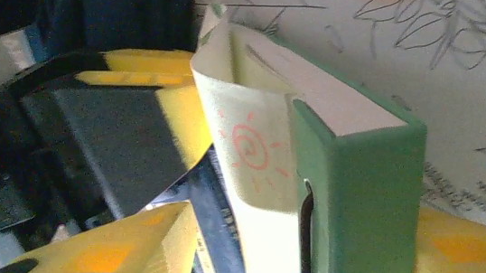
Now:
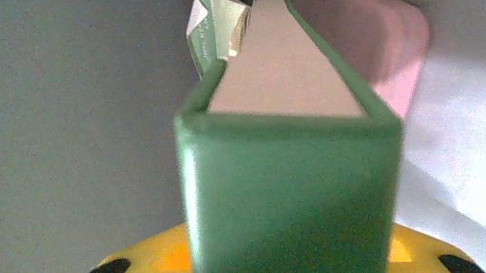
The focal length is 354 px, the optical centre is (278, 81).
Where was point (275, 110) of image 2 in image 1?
moved
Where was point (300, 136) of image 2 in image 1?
moved
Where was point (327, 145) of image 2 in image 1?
moved
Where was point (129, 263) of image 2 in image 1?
on the gripper
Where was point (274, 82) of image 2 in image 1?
moved
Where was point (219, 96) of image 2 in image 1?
moved
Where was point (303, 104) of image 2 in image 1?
moved
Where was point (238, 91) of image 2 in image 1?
moved
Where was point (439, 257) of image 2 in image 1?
on the gripper
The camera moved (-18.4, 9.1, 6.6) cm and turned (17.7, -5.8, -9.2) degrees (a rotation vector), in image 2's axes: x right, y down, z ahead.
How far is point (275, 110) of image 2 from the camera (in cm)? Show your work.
Same point in image 1: it moved, so can't triangulate
Depth: about 4.6 cm
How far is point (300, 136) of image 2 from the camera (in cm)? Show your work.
Same point in image 1: it moved, so can't triangulate
Depth: about 4.1 cm
